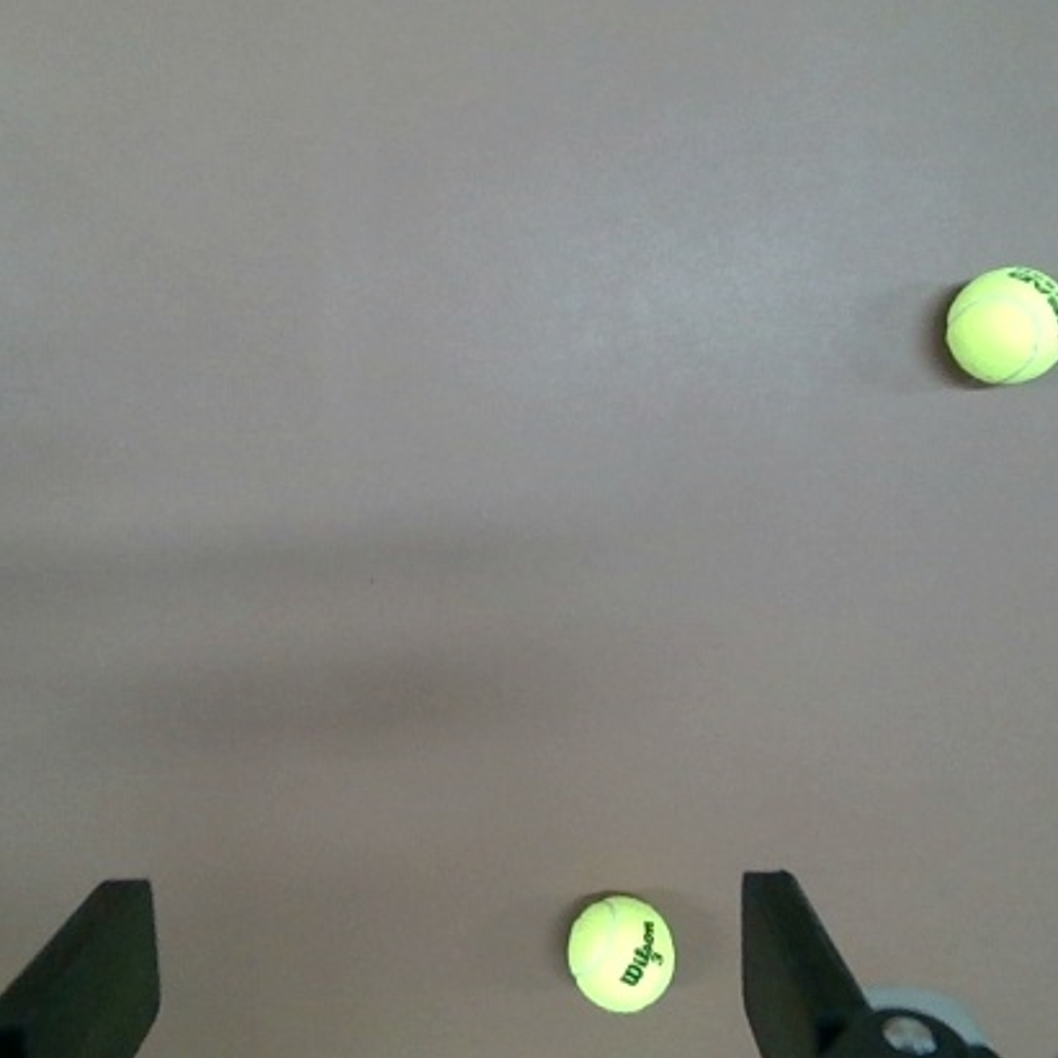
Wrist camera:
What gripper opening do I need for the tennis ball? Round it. ~7 centimeters.
